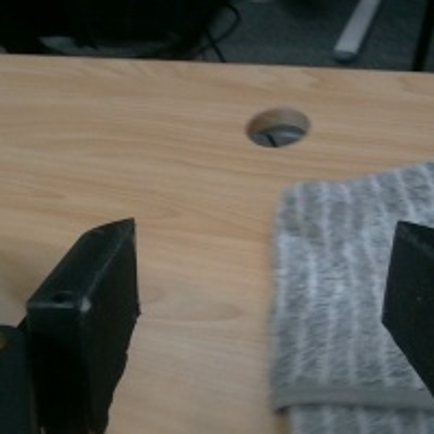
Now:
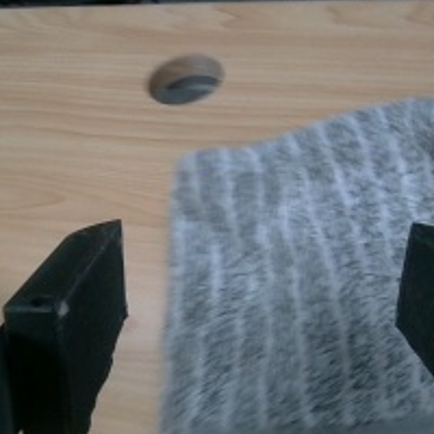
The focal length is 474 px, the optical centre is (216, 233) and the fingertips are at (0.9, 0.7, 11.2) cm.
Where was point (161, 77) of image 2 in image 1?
[257, 124]
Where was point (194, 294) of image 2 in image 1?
[296, 289]
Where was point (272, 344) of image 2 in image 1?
[358, 328]
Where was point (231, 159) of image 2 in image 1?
[328, 190]
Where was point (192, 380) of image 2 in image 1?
[295, 350]
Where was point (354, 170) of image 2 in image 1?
[424, 206]
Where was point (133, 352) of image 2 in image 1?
[237, 332]
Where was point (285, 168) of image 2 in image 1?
[368, 201]
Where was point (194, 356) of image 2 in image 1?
[297, 333]
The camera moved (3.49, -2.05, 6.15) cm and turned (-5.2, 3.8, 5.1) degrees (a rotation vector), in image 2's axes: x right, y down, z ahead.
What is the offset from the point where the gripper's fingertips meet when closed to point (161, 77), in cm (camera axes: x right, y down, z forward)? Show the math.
Same point in image 1: (257, 124)
Lens distortion: small
Without the rotation = (257, 124) rotated by (5.2, -3.8, -5.1) degrees = (214, 76)
Shift in x = 214 − 161 = 53 px
Pixels from centre = 214 − 216 = -2 px
Depth = (focal length × move right − pixels from centre × move ahead) ÷ shift = (474 × 3.49 − (-2) × 6.15) ÷ 53 = (1654.26 − (-12.3)) ÷ 53 = 1666.56 ÷ 53 = 31.4 cm
Right of the camera = (x − centre x) × depth ÷ focal length = (161 − 216) × 31.4 ÷ 474 = -3.6 cm
Down from the camera = (y − centre y) × depth ÷ focal length = (77 − 233) × 31.4 ÷ 474 = -10.3 cm
Offset = (right, down, depth) − fingertips = (-3.6, -10.3, 31.4) − (0.9, 0.7, 11.2) = (-4.5, -11.0, 20.2) cm
Between the fingers? no
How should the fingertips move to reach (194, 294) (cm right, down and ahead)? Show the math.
Same point in image 1: (296, 289)
Lens distortion: small
Without the rotation = (296, 289) rotated by (5.2, -3.8, -5.1) degrees = (266, 240)
Shift in x = 266 − 194 = 72 px
Pixels from centre = 266 − 216 = 50 px
Depth = (focal length × move right − pixels from centre × move ahead) ÷ shift = (474 × 3.49 − 50 × 6.15) ÷ 72 = (1654.26 − 307.5) ÷ 72 = 1346.76 ÷ 72 = 18.7 cm
Right of the camera = (x − centre x) × depth ÷ focal length = (194 − 216) × 18.7 ÷ 474 = -0.9 cm
Down from the camera = (y − centre y) × depth ÷ focal length = (294 − 233) × 18.7 ÷ 474 = 2.4 cm
Offset = (right, down, depth) − fingertips = (-0.9, 2.4, 18.7) − (0.9, 0.7, 11.2) = (-1.8, 1.7, 7.5) cm
Between the fingers? no
